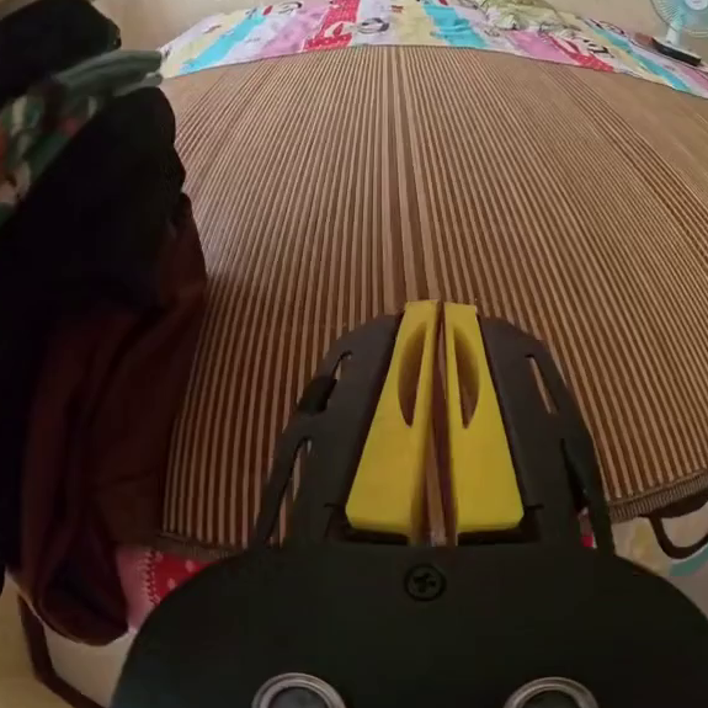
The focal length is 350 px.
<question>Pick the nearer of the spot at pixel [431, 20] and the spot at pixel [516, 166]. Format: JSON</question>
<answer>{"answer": "spot at pixel [516, 166]"}</answer>
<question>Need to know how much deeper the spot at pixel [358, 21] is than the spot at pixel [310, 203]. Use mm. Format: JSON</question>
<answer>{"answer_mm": 513}</answer>
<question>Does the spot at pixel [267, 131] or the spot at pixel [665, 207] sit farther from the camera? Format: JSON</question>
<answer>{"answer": "spot at pixel [267, 131]"}</answer>
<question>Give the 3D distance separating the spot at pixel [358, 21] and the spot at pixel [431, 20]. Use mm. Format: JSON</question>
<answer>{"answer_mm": 295}</answer>
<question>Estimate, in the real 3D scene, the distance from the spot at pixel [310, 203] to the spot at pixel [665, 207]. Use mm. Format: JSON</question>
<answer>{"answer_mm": 596}</answer>
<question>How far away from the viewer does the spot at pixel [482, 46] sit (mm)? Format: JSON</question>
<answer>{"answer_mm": 783}</answer>
